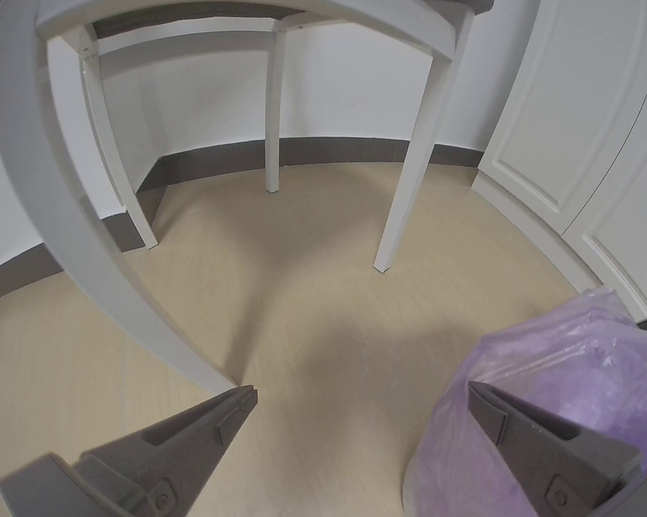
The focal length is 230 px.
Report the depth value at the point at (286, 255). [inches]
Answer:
17.4
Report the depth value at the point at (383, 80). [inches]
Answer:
23.8
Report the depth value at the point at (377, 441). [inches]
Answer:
8.8
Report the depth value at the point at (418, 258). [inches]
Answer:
18.1
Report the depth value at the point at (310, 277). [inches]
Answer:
16.0
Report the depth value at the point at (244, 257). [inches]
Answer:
17.0
